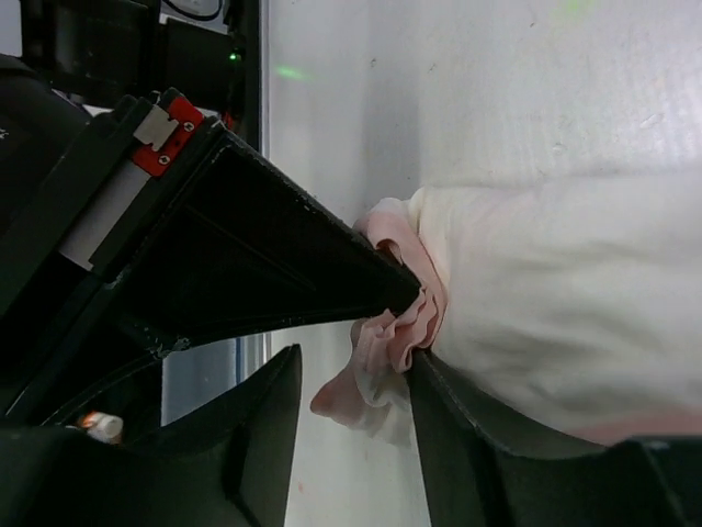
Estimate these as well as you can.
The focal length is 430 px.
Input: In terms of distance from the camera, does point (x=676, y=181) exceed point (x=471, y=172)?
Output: No.
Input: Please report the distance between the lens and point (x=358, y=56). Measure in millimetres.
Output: About 203 mm.
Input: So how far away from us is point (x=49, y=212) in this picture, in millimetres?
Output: About 99 mm.
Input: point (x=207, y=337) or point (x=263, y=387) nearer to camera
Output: Point (x=263, y=387).
